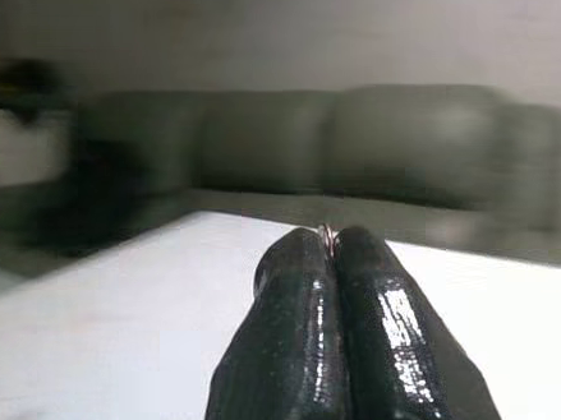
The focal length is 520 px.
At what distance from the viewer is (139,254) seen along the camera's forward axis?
75.9cm

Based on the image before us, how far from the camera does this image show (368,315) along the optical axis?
0.069 metres

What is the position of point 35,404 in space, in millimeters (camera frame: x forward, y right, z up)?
(365, -174, -138)

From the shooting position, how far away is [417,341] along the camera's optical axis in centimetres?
6.5

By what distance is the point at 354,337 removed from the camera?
0.222 ft

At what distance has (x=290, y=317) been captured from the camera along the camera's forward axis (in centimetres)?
6.6

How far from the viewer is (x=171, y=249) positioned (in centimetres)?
77.9

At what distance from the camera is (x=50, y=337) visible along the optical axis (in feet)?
1.515

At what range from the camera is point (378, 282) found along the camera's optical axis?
0.241ft

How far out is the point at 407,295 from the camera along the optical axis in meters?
0.071
